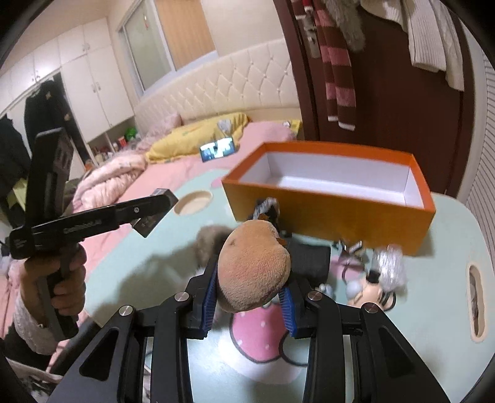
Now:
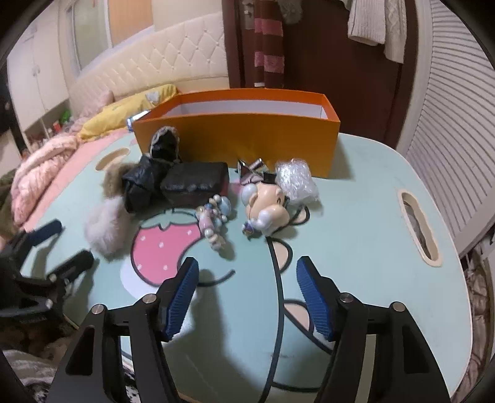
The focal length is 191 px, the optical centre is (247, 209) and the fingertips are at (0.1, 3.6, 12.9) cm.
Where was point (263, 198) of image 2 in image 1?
[367, 297]
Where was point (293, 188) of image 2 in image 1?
[389, 280]
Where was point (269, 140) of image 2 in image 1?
[369, 222]
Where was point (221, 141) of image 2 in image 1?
[321, 216]
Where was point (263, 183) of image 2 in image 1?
[367, 281]
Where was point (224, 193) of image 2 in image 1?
[328, 281]
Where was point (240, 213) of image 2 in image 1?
[338, 297]
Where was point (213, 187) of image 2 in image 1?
[321, 279]
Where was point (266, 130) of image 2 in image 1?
[367, 213]
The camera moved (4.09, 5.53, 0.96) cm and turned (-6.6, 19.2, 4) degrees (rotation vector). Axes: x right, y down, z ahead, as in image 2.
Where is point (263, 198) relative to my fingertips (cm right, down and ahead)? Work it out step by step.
Same point in image 1: (367, 297)
Lens distortion: too large to triangulate
Depth by eye ≈ 13.2 cm
Right of the camera = (x - centre x) × depth / focal length = (263 - 247) × 13.2 / 191 = 1.1 cm
Down from the camera = (y - centre y) × depth / focal length = (198 - 209) × 13.2 / 191 = -0.8 cm
From the fingertips = (right, down, depth) - fingertips = (1.1, -0.8, 13.2) - (0.1, 3.6, 12.9) = (1.0, -4.4, 0.3) cm
Between the fingers? no
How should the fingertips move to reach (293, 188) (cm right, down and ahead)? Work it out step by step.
Same point in image 1: (389, 280)
Lens distortion: too large to triangulate
Depth by eye ≈ 15.6 cm
Right of the camera = (x - centre x) × depth / focal length = (293 - 247) × 15.6 / 191 = 3.8 cm
Down from the camera = (y - centre y) × depth / focal length = (188 - 209) × 15.6 / 191 = -1.7 cm
From the fingertips = (right, down, depth) - fingertips = (3.8, -1.7, 15.6) - (0.1, 3.6, 12.9) = (3.7, -5.3, 2.7) cm
Between the fingers? no
